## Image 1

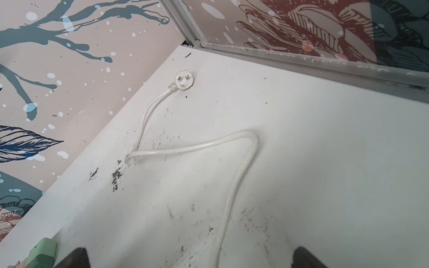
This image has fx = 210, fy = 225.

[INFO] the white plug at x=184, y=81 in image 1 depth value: 37.3 centimetres
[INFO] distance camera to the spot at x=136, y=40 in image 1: 50.9 centimetres
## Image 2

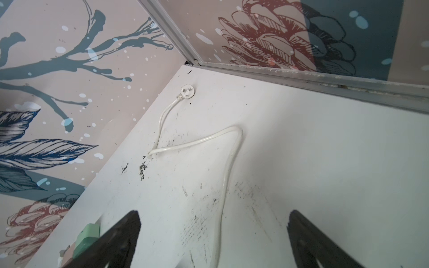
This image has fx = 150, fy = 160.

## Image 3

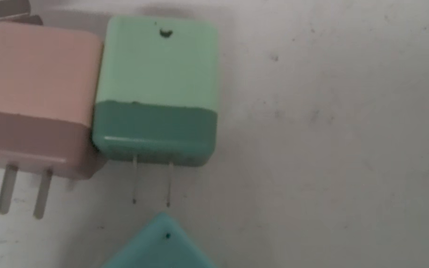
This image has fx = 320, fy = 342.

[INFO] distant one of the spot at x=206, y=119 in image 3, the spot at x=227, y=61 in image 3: The spot at x=227, y=61 in image 3
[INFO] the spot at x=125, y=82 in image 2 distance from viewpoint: 49.2 centimetres
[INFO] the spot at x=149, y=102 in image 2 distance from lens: 54.9 centimetres
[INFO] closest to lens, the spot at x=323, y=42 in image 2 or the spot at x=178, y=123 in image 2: The spot at x=323, y=42 in image 2
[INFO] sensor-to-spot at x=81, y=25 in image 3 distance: 13.3 centimetres
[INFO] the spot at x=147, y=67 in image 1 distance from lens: 54.7 centimetres
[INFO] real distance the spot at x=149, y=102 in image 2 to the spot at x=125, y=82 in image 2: 9.3 centimetres
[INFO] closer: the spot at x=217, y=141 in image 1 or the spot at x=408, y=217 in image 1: The spot at x=408, y=217 in image 1
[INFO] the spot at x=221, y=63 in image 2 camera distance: 47.0 centimetres
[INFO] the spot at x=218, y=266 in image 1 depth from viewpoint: 17.8 centimetres
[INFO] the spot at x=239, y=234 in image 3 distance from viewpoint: 12.2 centimetres
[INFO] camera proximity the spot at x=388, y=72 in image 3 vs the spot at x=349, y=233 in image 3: The spot at x=349, y=233 in image 3
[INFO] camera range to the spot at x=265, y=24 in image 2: 24.1 centimetres
